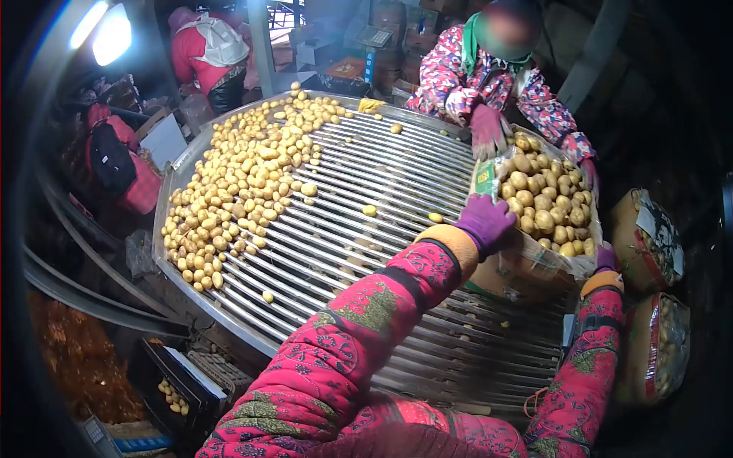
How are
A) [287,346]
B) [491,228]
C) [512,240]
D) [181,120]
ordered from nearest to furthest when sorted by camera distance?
[287,346] < [491,228] < [512,240] < [181,120]

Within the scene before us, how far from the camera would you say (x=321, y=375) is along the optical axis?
0.186 metres

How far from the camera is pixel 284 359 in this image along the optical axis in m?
0.200

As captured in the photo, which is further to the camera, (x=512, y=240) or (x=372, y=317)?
(x=512, y=240)

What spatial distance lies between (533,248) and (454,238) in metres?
0.200

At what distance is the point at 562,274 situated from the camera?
372 millimetres

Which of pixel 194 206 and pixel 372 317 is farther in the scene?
pixel 194 206

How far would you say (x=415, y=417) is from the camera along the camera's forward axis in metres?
0.211

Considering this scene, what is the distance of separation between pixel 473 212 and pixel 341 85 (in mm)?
1334

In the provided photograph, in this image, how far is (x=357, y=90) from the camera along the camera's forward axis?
1.262 m

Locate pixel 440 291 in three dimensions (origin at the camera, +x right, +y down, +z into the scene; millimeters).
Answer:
(82, 78, 299)

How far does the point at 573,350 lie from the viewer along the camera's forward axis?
9.92 inches

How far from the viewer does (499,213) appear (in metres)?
0.360

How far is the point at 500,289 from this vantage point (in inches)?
19.17

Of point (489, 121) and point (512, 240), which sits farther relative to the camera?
point (489, 121)

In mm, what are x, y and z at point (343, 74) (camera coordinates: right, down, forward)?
(-261, -1185, 1461)

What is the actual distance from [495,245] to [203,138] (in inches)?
48.26

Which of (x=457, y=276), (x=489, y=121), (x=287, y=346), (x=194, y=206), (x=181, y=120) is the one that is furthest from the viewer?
(x=181, y=120)

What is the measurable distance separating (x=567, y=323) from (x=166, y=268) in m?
1.048

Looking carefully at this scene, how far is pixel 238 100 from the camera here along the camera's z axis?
1.401 meters

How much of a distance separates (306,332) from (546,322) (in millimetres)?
703

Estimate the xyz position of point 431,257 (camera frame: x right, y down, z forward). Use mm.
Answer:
(71, 33, 307)

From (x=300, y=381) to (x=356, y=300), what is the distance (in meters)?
0.112
